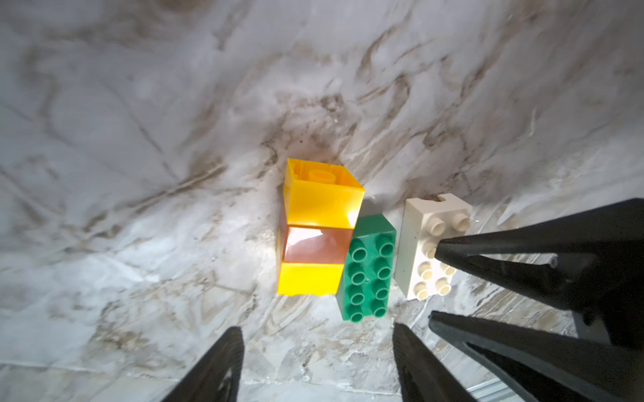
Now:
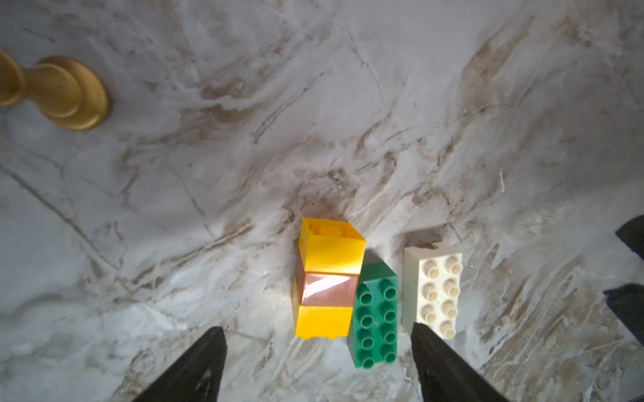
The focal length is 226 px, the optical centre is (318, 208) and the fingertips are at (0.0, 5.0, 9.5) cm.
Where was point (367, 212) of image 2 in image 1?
[367, 154]
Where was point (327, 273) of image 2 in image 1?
[314, 226]
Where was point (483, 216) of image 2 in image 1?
[501, 165]
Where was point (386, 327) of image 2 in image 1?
[378, 284]
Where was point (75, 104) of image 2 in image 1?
out of view
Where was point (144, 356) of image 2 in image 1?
[115, 307]
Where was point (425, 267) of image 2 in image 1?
[428, 222]
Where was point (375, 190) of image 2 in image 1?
[380, 127]
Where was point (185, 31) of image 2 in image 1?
out of view
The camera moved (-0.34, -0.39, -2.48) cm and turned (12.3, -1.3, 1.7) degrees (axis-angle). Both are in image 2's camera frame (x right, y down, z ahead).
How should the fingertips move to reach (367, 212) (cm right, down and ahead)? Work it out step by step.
In image 1: (367, 154)
Lens distortion: small, but non-square pixels can throw off triangulation
Estimated depth ≈ 15.3 cm
Right of the camera = (x - centre x) × depth / focal length = (367 - 318) × 15.3 / 226 = 3.3 cm
Down from the camera = (y - centre y) × depth / focal length = (212 - 208) × 15.3 / 226 = 0.3 cm
From the fingertips = (right, down, depth) - fingertips = (3.3, 0.3, 15.3) - (0.0, 5.0, 9.5) = (3.3, -4.7, 5.8) cm
Between the fingers? no
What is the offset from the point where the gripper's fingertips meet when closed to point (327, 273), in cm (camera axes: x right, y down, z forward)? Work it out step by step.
In image 1: (314, 226)
Lens distortion: small
Corrected for the turn = (314, 226) rotated by (-12.3, 1.3, -1.7) degrees = (320, 276)
Disparity in x = 320 - 327 = -7 px, too small to triangulate
Estimated depth ≈ 12.3 cm
Right of the camera ≈ 0.5 cm
Down from the camera ≈ 3.3 cm
From the fingertips = (right, down, depth) - fingertips = (0.5, 3.3, 12.3) - (0.0, 5.0, 9.5) = (0.5, -1.7, 2.8) cm
Between the fingers? no
